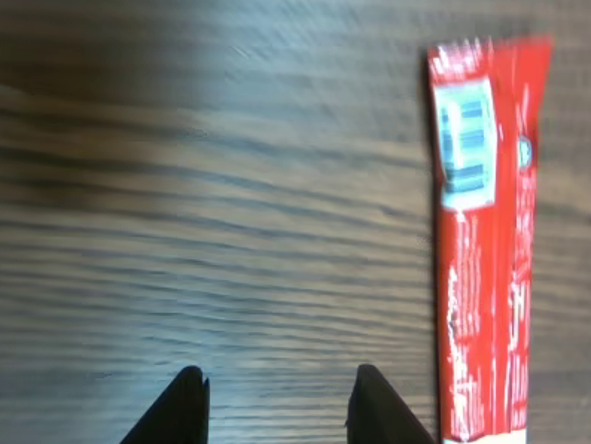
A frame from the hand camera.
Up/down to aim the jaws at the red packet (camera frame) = up
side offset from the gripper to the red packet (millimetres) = right by 57
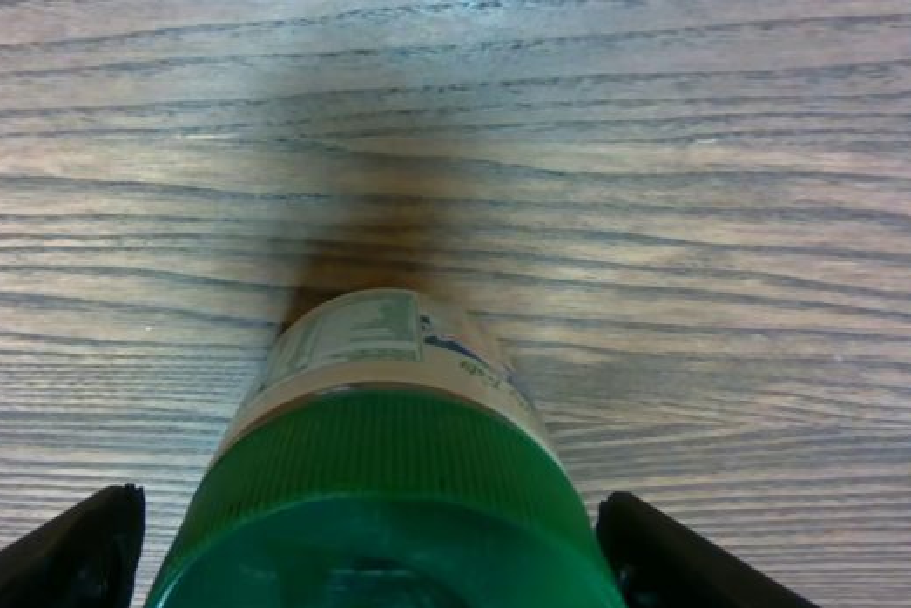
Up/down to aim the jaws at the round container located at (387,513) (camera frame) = up
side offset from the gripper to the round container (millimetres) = right by 2
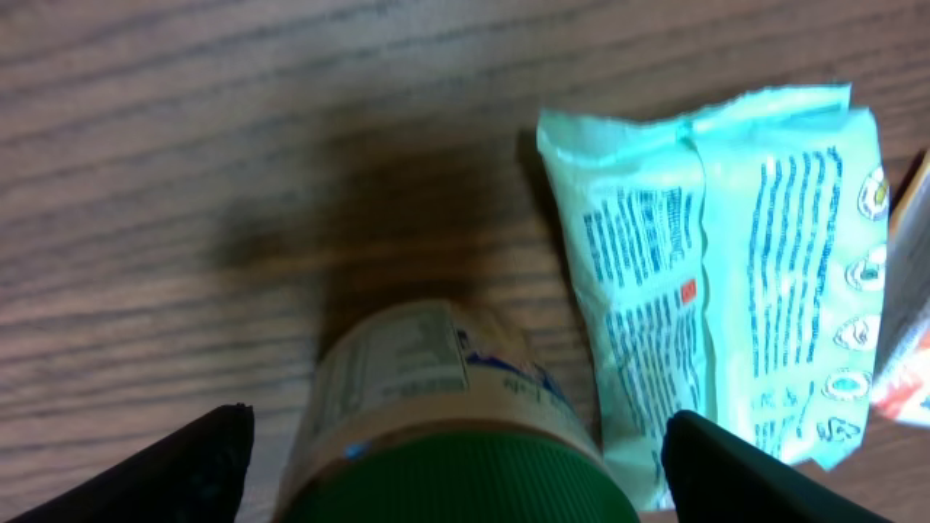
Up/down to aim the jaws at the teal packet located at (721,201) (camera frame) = up
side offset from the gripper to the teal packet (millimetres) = right by 58
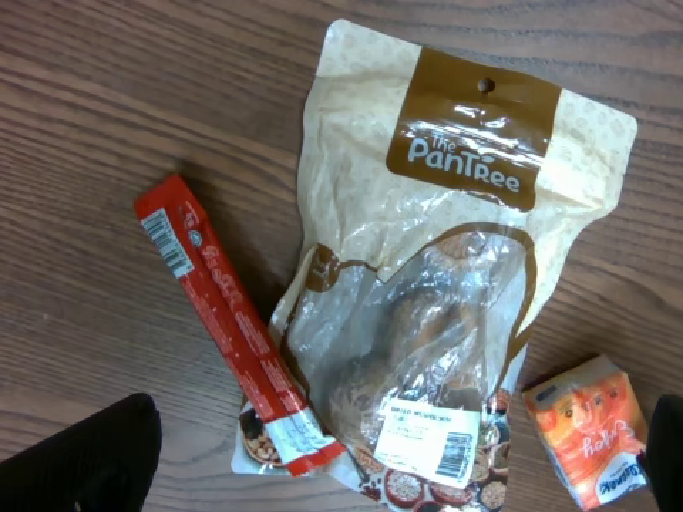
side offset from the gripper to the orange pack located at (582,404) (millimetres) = right by 97
